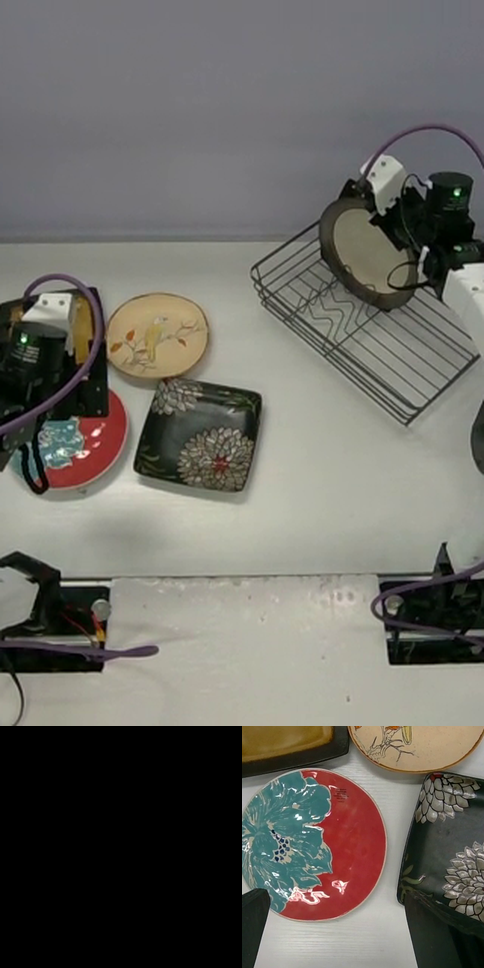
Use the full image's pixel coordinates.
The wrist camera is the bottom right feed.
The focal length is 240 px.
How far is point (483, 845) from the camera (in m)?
0.339
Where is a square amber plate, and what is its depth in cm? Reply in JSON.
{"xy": [274, 737], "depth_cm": 34.4}
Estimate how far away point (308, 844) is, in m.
0.347
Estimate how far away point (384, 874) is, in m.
0.355
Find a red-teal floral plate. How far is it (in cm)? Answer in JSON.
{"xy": [335, 839], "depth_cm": 34.4}
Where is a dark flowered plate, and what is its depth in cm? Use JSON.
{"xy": [475, 857], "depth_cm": 34.1}
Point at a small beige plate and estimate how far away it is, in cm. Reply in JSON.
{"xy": [426, 742], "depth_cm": 33.5}
